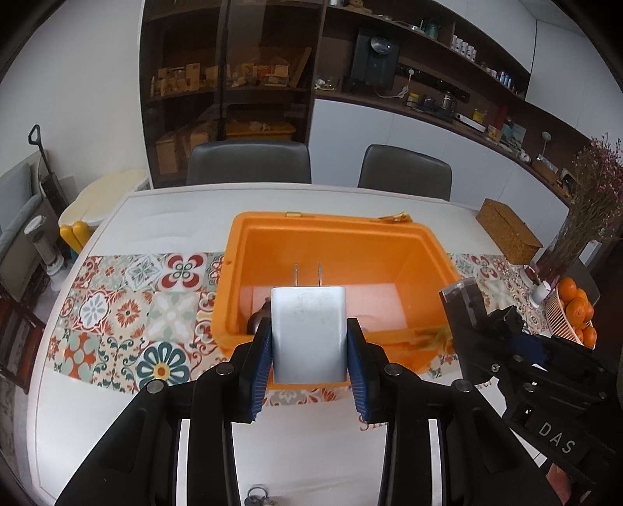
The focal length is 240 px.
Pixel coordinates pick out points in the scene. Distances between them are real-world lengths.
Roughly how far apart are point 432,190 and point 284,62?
975 millimetres

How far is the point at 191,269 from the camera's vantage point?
1.364 ft

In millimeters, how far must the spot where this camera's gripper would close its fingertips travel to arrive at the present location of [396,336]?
116

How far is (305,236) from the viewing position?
1.080 feet

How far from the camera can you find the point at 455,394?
0.061 m

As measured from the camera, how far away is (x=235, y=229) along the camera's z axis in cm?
28.4

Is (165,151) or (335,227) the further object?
(165,151)

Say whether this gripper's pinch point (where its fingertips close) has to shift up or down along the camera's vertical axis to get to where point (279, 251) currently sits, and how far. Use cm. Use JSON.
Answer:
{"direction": "up", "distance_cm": 5.4}

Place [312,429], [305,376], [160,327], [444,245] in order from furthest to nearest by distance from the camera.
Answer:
[444,245], [160,327], [312,429], [305,376]

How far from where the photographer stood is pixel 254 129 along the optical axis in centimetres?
108.9

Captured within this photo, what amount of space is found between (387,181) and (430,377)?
0.634 metres

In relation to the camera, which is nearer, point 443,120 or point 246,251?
point 246,251

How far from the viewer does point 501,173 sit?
1.220 meters

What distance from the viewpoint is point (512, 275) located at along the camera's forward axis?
1.744 feet

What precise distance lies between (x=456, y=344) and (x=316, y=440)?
0.227 metres

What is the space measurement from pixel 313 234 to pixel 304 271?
2.87 inches

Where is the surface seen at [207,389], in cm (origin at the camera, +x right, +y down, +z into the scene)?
(-3.3, 4.1, 6.6)

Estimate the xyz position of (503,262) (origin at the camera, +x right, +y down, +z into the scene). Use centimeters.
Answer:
(61.2, -0.6, 56.8)

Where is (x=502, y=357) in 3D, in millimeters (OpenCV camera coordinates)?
(101, 48, 87)

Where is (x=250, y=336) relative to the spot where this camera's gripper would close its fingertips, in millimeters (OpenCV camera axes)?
(-49, 25, 59)

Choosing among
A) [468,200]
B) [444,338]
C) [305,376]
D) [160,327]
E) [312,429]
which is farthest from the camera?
[468,200]

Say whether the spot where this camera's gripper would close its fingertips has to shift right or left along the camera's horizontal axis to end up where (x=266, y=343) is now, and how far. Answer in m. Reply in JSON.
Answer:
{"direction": "left", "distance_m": 0.018}

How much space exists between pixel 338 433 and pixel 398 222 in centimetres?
31.3

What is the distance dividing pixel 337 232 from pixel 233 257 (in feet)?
0.491

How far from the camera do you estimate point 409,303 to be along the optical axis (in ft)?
1.216

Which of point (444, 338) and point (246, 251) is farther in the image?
point (246, 251)

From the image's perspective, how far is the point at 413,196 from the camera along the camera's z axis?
2.466 feet
